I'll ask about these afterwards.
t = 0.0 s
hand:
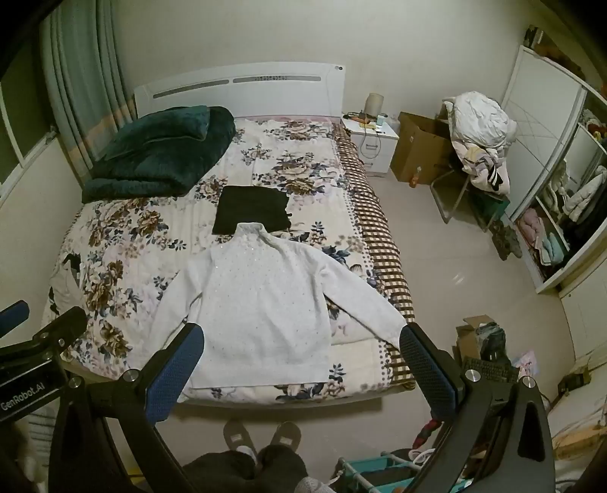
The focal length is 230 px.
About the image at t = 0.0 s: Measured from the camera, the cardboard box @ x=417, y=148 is 161 cm away.
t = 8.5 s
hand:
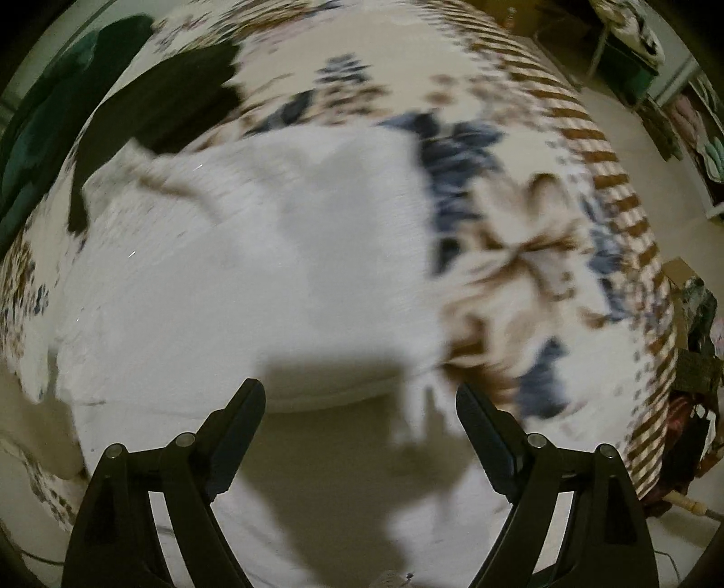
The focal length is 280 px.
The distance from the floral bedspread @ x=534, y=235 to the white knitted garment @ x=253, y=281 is 22 cm.
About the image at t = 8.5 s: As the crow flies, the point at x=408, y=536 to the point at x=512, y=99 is 41 cm.
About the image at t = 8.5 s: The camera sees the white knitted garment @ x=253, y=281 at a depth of 19 cm.
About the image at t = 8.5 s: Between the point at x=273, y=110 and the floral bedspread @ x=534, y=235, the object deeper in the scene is the point at x=273, y=110.
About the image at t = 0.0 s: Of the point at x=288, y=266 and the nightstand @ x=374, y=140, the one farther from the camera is the nightstand @ x=374, y=140.
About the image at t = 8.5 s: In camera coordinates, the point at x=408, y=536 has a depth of 16 cm.
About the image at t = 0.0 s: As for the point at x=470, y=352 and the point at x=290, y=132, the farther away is the point at x=290, y=132.
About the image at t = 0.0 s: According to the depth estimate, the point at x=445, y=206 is 179 cm from the camera.
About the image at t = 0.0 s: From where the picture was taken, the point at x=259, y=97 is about 148 cm away.
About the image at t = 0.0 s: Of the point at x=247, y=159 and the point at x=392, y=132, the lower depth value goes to the point at x=247, y=159.
